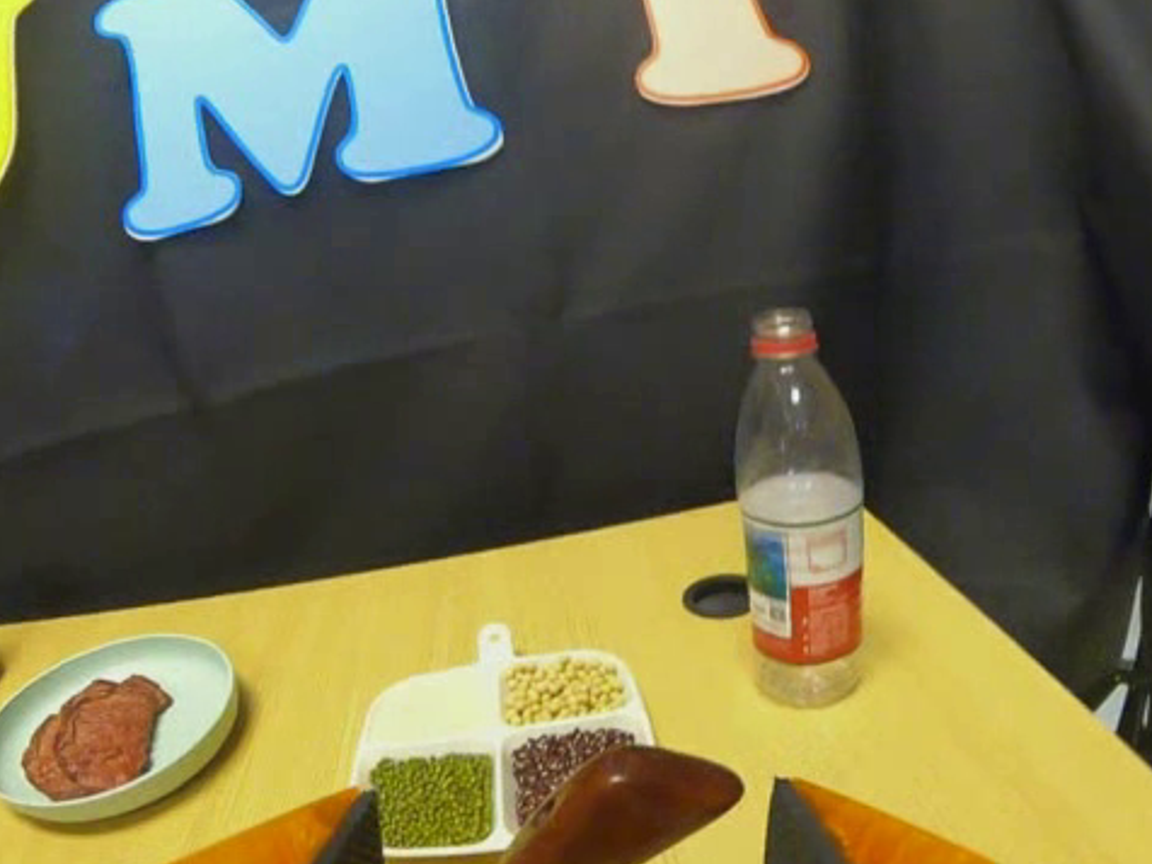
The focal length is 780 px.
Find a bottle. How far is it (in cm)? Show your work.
Location: (795, 427)
Edge pixels: (739, 507), (862, 507)
Size in pixels = 862 - 739 = 123 px
Actual size ≈ 5.6 cm
Depth = focal length · actual size / size in pixels = 780 · 5.6 / 123 = 35.5 cm
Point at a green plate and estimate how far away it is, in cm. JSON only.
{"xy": [182, 661], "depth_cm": 47.1}
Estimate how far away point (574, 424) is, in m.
0.68
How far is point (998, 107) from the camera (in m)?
0.53
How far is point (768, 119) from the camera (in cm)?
60.7
